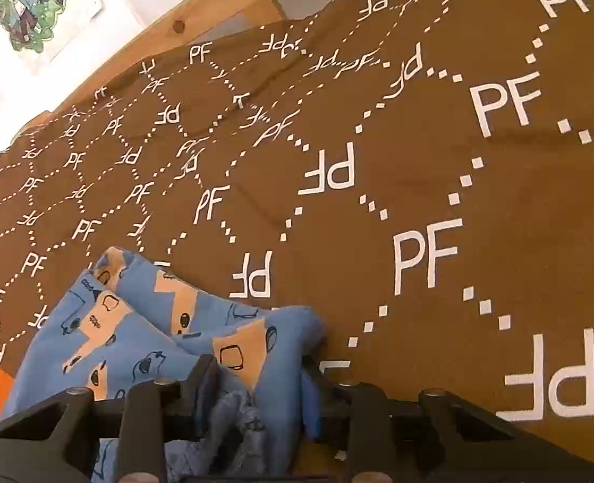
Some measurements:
the spot at pixel (272, 144)-the spot at pixel (518, 215) closer to camera:
the spot at pixel (518, 215)
the spot at pixel (559, 420) distance from viewpoint:
8.1 cm
the spot at pixel (168, 28) vs the spot at pixel (263, 369) closest:
the spot at pixel (263, 369)
farther from camera (the spot at pixel (371, 380) vs the spot at pixel (382, 76)):
the spot at pixel (382, 76)
distance the spot at pixel (168, 28) to the spot at pixel (382, 76):
38.5 cm
